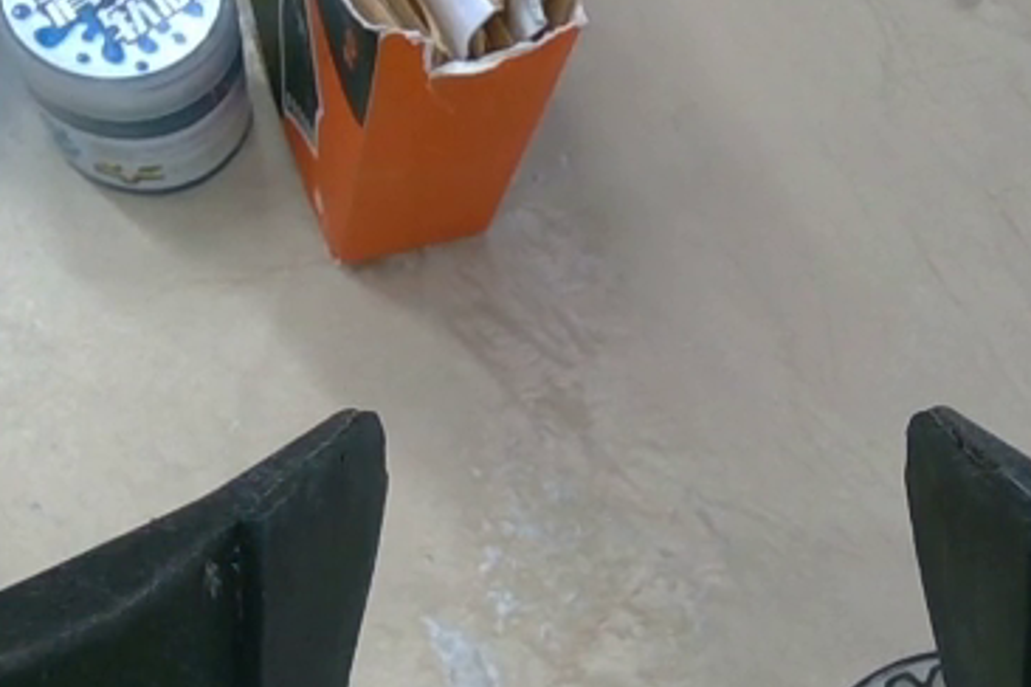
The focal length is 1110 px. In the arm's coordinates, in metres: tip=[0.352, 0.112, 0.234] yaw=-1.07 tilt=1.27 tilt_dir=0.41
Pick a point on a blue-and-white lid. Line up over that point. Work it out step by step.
Blue-and-white lid: pixel (119, 4)
Going straight down, the gripper lands at: (470, 606)
Gap right in the image ≈ -0.115 m
Gap up in the image ≈ 0.156 m
Image right, in the arm's axes = (cos(yaw), sin(yaw)) = (cos(-1.07), sin(-1.07)) = (0.480, -0.877)
Image up, in the arm's axes = (-sin(yaw), cos(yaw)) = (0.877, 0.480)
Move = gap right × image right + gap up × image up = -0.115 × (0.480, -0.877) + 0.156 × (0.877, 0.480) = (0.082, 0.176) m
Goal = tip + move = (0.352, 0.112) + (0.082, 0.176) = (0.434, 0.288) m
Length of the move = √(0.082² + 0.176²) = 0.194 m
Already lined up (within 0.02 m)? 0.194 ≥ 0.02, so no
